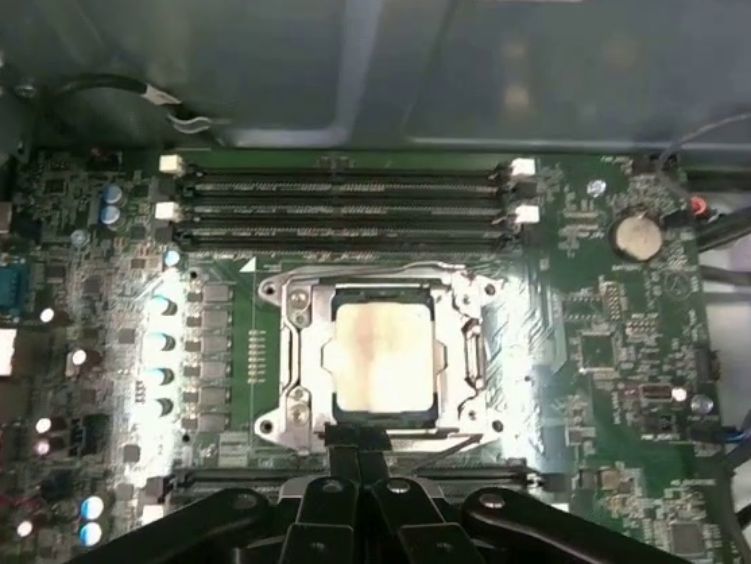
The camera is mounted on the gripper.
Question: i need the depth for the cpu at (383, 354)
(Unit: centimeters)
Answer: 21.8

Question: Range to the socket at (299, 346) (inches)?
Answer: 8.7

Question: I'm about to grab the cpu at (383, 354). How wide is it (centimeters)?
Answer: 4.6

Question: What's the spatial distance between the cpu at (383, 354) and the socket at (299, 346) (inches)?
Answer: 1.4

